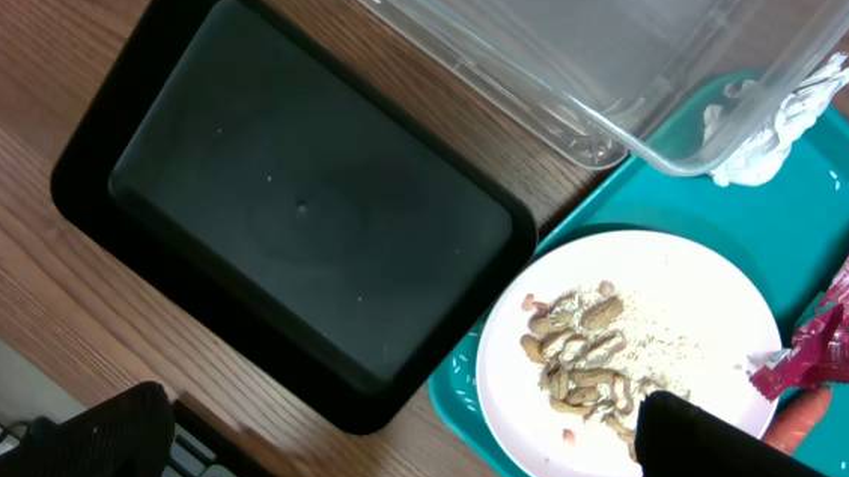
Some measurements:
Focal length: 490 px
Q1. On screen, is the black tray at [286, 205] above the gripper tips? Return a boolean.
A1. true

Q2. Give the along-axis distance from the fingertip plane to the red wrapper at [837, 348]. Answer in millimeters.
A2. ~162 mm

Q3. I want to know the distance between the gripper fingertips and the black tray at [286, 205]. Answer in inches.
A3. ~10.2 in

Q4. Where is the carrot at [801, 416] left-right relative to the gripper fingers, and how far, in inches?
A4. right 9.8 in

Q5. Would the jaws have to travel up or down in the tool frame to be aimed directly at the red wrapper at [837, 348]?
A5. down

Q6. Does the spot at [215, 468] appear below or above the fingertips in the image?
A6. below

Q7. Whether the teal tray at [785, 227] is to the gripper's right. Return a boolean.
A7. true

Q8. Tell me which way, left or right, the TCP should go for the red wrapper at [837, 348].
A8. right

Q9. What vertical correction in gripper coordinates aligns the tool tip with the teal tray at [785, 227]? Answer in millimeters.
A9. down 56 mm

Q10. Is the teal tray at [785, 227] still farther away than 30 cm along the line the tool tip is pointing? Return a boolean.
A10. false

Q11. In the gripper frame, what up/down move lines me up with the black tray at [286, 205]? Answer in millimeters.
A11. down 56 mm

